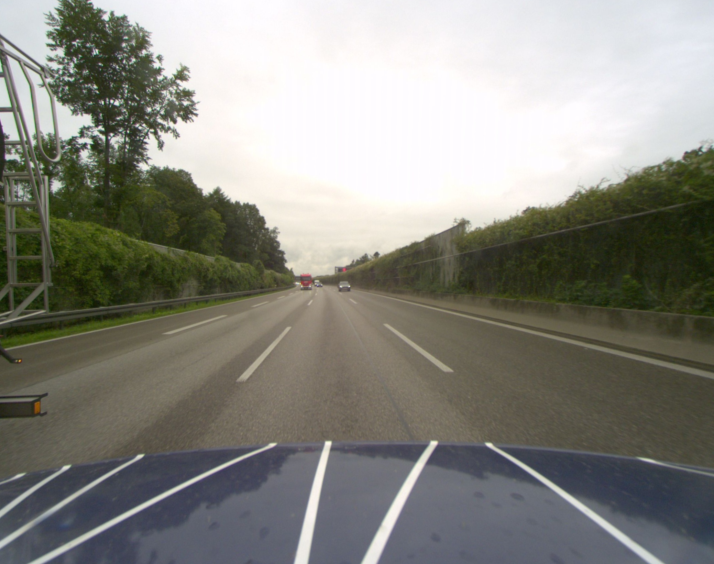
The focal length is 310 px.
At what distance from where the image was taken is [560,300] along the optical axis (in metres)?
9.43

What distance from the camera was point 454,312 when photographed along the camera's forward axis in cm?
1561

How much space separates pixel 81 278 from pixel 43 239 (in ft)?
45.0

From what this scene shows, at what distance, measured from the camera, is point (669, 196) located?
6869 mm

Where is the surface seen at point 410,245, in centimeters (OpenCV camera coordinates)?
(438, -305, 2708)

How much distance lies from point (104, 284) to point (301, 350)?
1287cm

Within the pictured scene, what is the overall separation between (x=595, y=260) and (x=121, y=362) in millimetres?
12381

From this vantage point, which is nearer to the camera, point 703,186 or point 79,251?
point 703,186

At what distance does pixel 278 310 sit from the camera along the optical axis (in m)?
18.4

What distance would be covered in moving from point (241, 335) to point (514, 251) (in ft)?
34.4

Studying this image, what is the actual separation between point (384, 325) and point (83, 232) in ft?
45.6

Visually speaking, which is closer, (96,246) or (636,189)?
(636,189)

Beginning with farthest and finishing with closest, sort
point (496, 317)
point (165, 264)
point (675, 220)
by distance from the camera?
1. point (165, 264)
2. point (496, 317)
3. point (675, 220)

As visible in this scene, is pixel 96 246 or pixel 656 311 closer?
pixel 656 311

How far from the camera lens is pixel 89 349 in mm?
7988

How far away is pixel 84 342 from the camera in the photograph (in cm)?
908

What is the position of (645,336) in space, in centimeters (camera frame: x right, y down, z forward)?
(558, 108, 669)

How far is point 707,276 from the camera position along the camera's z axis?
22.0 ft

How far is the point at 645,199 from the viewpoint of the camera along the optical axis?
7.52 m

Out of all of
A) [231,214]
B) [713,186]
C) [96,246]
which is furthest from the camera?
[231,214]

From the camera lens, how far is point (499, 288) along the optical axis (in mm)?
13937

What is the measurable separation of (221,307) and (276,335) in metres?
13.8

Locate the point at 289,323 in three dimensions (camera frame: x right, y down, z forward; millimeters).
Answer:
(-2930, 1747, 12979)
